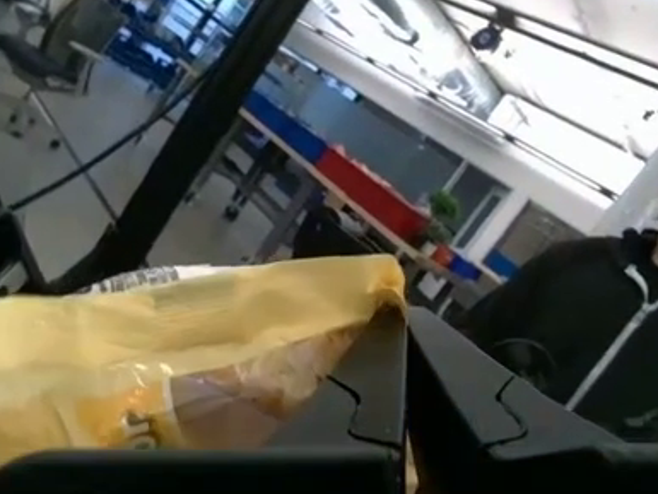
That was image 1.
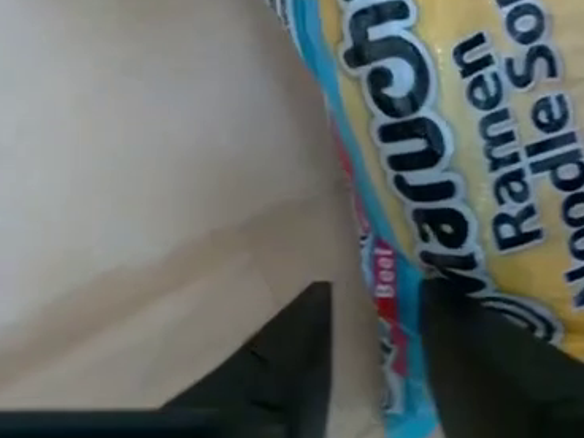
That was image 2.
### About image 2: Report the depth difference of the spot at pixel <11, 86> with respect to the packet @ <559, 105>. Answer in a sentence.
How much farther the spot at pixel <11, 86> is than the packet @ <559, 105> from the camera: 0.03 meters.

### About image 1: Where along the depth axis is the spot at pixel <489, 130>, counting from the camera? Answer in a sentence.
From where the picture was taken, the spot at pixel <489, 130> is about 5.20 meters away.

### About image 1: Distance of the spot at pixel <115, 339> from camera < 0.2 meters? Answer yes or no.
Yes.

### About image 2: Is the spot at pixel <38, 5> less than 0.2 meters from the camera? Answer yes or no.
Yes.

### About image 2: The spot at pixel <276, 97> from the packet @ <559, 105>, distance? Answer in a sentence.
Going straight from the spot at pixel <276, 97> to the packet @ <559, 105> covers 0.06 meters.

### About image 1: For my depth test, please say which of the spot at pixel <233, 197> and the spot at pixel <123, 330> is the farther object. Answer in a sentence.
In terms of distance to the camera, between the spot at pixel <233, 197> and the spot at pixel <123, 330> the larger belongs to the spot at pixel <233, 197>.

